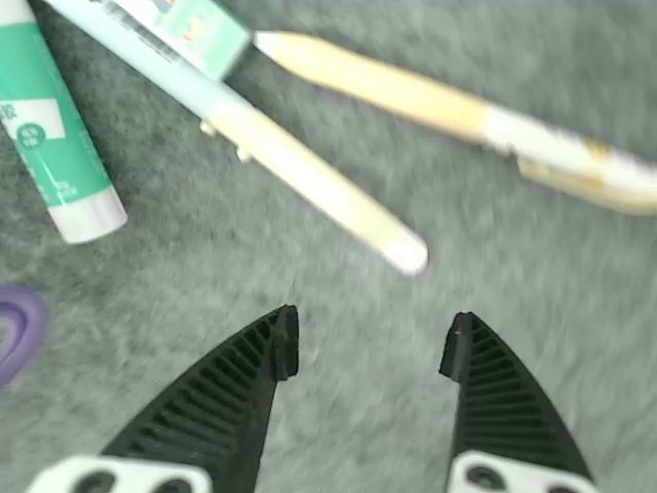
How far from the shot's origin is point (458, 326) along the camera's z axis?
4.70 inches

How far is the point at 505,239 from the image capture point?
6.32 inches

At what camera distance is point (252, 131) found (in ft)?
0.463

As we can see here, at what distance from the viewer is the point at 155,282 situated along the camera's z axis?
170 millimetres

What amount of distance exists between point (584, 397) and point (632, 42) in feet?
0.430

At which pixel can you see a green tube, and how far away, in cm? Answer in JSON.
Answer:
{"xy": [50, 135], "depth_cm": 13.4}

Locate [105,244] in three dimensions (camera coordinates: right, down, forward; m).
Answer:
(-0.083, -0.001, 0.165)

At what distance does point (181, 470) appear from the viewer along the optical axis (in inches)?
2.87

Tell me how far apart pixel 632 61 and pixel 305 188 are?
10.5 centimetres

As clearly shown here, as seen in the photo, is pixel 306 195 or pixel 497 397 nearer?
pixel 497 397

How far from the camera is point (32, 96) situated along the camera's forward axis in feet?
0.425

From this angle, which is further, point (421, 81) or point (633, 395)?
point (633, 395)

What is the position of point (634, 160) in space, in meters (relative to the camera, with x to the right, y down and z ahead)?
(0.095, -0.028, 0.149)

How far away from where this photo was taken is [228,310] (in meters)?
0.174

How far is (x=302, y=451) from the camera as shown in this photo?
0.656ft

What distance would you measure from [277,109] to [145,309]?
0.090 metres

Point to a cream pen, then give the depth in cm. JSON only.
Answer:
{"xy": [317, 180], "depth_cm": 14.7}
